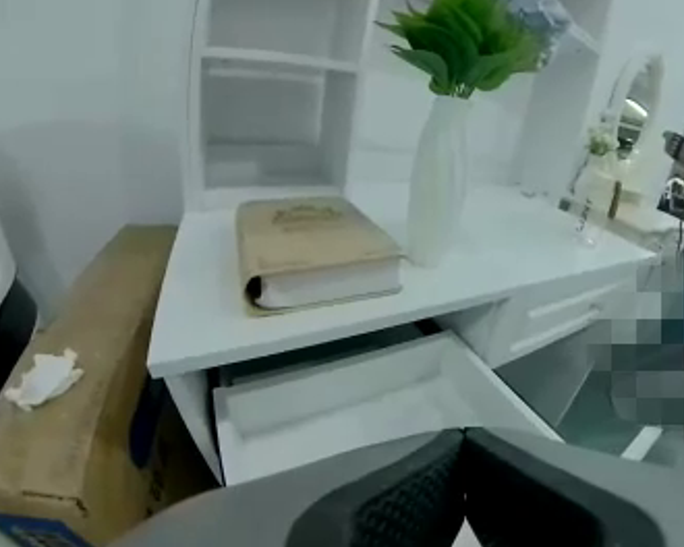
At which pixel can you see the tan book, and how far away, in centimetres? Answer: <314, 253>, 31.6 cm
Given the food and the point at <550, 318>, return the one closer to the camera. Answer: not in this picture
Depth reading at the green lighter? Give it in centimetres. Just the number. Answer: not visible
